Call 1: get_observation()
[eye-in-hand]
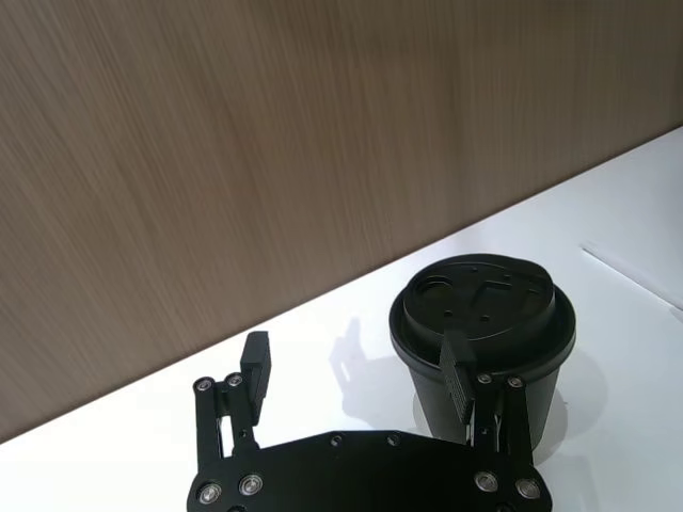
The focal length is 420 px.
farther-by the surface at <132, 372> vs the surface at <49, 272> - 2.4 in.
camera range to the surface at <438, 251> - 17.4 in.
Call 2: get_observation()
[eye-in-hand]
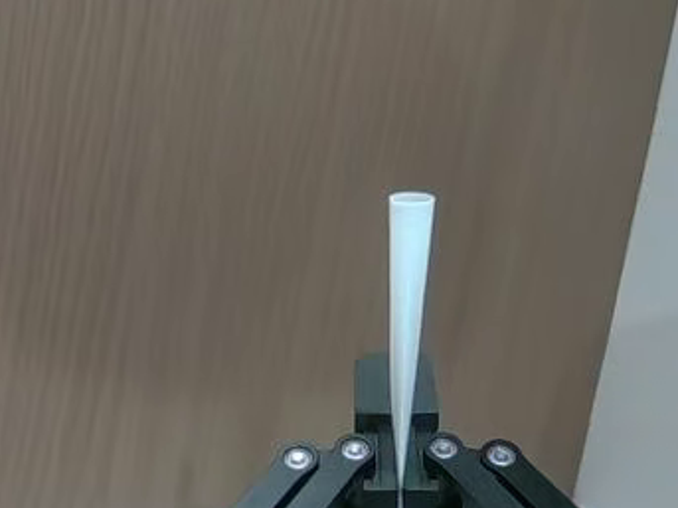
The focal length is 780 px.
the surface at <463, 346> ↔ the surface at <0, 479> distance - 13.1 in.
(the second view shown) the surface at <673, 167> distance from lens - 28.7 in.
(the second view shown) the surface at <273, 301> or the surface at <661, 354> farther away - The surface at <661, 354>.
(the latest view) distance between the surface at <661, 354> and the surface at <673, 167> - 7.1 in.
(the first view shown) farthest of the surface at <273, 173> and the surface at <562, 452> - The surface at <273, 173>.
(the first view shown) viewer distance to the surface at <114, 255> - 12.5 in.
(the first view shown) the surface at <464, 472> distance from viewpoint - 3.9 in.
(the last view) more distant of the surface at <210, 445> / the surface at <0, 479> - The surface at <210, 445>.
